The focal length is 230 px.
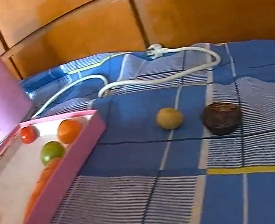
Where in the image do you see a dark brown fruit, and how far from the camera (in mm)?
(222, 117), 223 mm

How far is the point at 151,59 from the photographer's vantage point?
47.5cm

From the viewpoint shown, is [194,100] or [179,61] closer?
[194,100]

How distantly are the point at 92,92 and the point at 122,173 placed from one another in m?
0.235

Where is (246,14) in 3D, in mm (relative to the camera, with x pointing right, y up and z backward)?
(193, 202, -391)

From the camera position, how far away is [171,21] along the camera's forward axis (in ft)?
1.468

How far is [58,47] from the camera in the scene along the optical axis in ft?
1.783

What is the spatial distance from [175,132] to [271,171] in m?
0.116

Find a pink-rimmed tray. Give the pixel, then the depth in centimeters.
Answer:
(70,169), 24.4 centimeters

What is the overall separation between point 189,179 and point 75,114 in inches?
7.65

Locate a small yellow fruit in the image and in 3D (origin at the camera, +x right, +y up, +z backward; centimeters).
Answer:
(169, 118), at (3.6, -0.7, -25.6)

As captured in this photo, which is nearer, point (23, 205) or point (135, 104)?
point (23, 205)

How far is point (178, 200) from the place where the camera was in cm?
17.9

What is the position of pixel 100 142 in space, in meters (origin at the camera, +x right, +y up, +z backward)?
(-0.047, -0.037, -0.291)

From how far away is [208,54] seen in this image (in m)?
0.379

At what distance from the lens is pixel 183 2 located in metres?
0.418

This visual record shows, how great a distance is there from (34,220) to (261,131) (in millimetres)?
238

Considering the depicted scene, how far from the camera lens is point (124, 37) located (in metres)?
0.492

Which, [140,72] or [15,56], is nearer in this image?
[140,72]

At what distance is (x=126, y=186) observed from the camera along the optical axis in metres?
0.212
